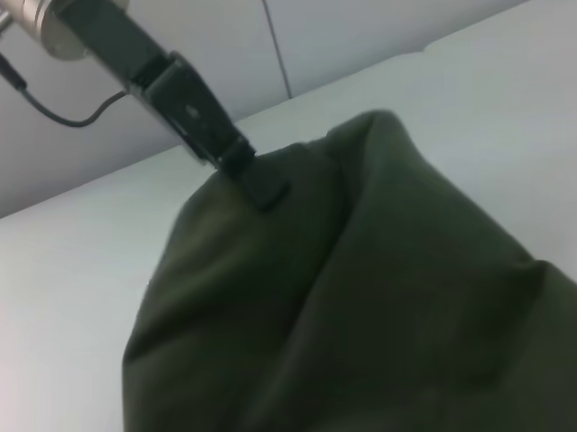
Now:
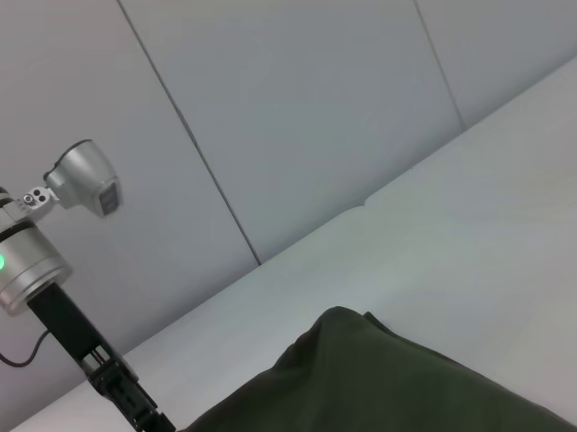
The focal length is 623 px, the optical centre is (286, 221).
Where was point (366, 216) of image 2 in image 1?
[424, 65]
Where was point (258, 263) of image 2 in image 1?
[289, 96]
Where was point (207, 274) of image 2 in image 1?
[231, 98]
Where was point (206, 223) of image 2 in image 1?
[240, 38]
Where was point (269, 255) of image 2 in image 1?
[304, 89]
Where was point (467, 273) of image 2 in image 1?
[544, 148]
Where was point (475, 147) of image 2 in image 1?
[567, 8]
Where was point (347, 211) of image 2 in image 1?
[401, 57]
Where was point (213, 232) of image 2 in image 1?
[245, 50]
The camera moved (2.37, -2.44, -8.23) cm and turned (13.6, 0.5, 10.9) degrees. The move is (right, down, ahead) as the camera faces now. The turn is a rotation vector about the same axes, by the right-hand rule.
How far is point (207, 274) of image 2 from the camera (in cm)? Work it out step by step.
Same point in image 1: (231, 98)
Lens distortion: small
Without the rotation = (231, 98) rotated by (-13.6, -0.5, -10.9) degrees = (218, 259)
Shift in y = 259 - 274 = -15 px
Pixels from centre = 259 - 221 = 38 px
Depth = (focal length * move down - pixels from centre * move ahead) / shift = (623 * (-2.44) - 38 * (-8.23)) / (-15) = (-1520.12 - (-312.74)) / (-15) = -1207.38 / (-15) = 80.5 cm
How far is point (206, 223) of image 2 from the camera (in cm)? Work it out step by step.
Same point in image 1: (240, 38)
Lens distortion: small
Without the rotation = (240, 38) rotated by (-13.6, -0.5, -10.9) degrees = (218, 202)
Shift in y = 202 - 223 = -21 px
Pixels from centre = 202 - 221 = -19 px
Depth = (focal length * move down - pixels from centre * move ahead) / shift = (623 * (-2.44) - (-19) * (-8.23)) / (-21) = (-1520.12 - 156.37) / (-21) = -1676.49 / (-21) = 79.8 cm
